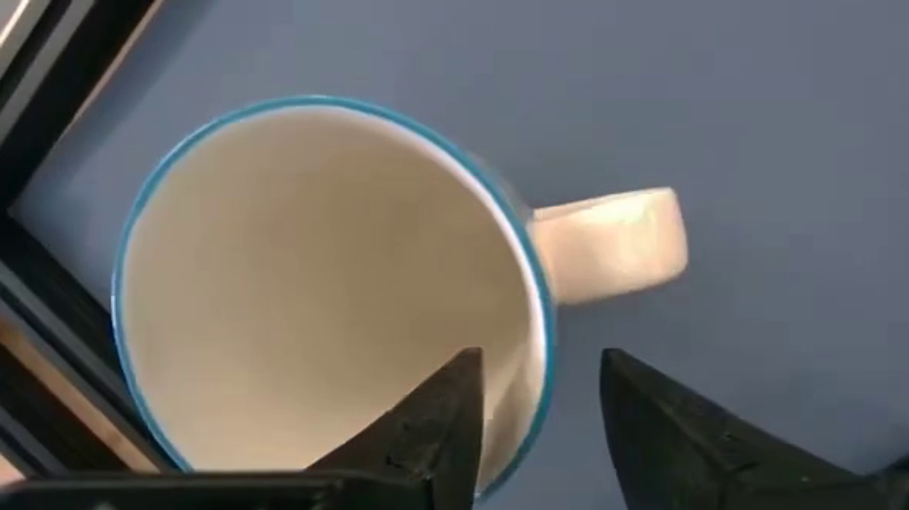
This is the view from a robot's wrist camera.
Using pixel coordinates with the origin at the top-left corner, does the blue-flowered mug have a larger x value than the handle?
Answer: no
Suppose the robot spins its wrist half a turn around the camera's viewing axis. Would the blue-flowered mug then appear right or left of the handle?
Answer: right
